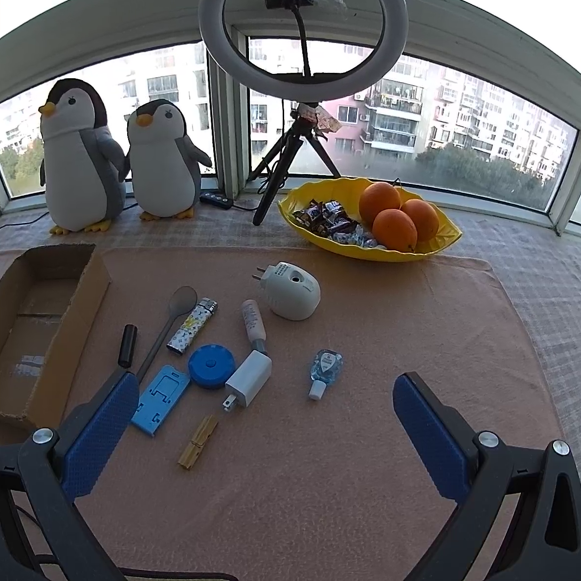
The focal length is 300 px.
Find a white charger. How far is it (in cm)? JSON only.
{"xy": [251, 376], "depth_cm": 27.3}
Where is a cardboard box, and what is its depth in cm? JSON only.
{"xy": [14, 372], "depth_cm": 28.5}
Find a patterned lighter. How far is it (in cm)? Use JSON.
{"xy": [204, 308], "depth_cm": 36.3}
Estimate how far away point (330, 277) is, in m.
0.415
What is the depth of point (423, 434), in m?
0.079
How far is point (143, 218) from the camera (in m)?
0.526
